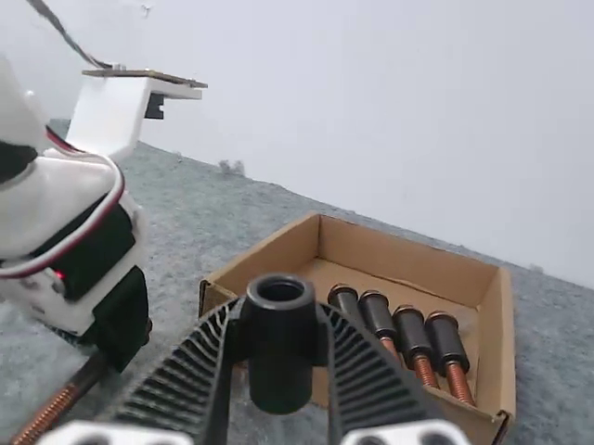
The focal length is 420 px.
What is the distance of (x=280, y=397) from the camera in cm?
11.8

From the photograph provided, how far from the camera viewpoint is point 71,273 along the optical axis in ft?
0.433

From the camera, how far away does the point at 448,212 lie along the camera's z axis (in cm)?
45.1

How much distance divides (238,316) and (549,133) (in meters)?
0.380

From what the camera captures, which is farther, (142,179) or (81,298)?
(142,179)

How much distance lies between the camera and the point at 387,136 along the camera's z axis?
45.9cm

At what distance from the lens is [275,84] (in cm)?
50.9

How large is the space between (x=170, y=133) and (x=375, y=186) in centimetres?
32.2

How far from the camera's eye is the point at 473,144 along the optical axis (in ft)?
1.378

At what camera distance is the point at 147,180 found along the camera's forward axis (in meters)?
0.494

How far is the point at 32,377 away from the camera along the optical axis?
0.649 feet

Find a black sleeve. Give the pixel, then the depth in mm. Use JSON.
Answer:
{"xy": [279, 356], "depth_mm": 112}

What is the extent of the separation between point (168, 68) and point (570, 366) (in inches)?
22.37

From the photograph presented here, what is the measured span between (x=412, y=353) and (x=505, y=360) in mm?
53

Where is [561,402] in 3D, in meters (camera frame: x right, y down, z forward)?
(0.149, 0.105, 0.245)

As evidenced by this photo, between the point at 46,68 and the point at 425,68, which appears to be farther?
the point at 46,68

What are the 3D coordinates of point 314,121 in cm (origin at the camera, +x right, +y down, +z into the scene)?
(0.9, -12.1, 49.7)

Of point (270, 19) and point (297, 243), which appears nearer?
point (297, 243)
